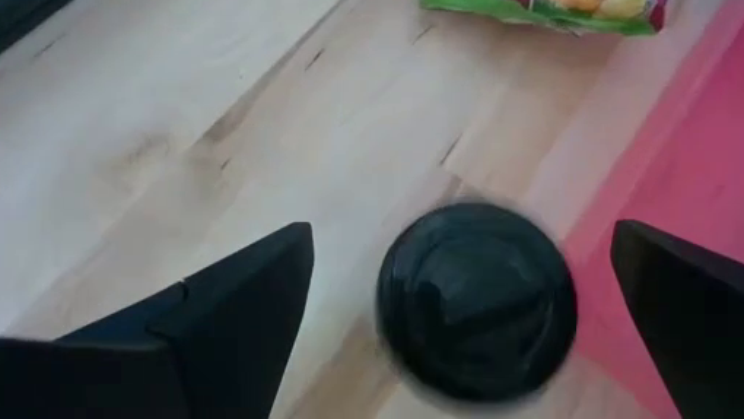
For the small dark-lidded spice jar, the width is 4.3 cm.
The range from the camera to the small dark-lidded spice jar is 9.7 cm.
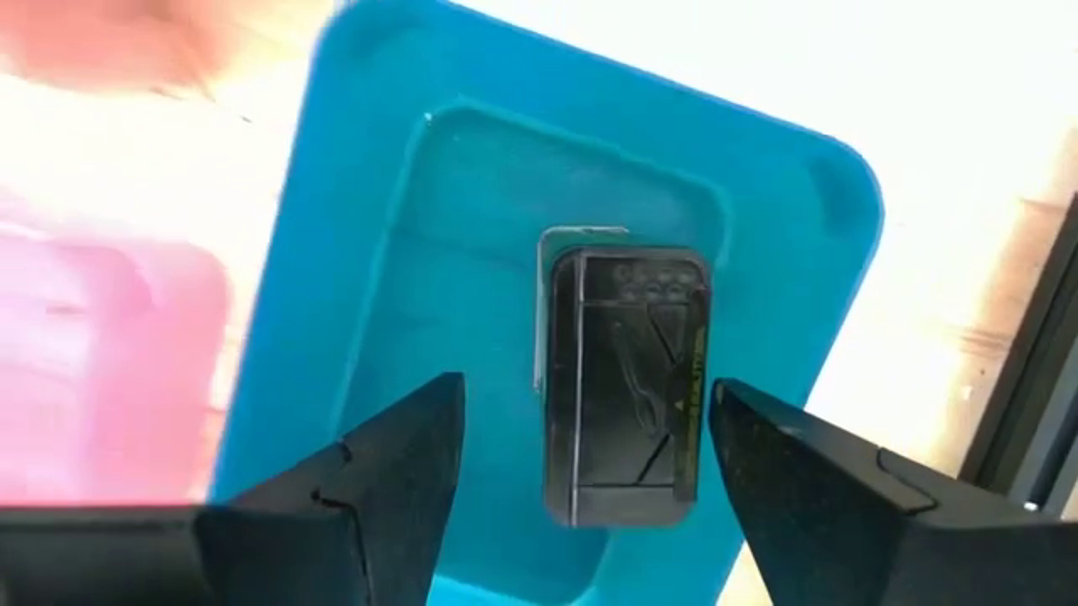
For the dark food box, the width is 3.1 cm.
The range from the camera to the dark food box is 10.7 cm.
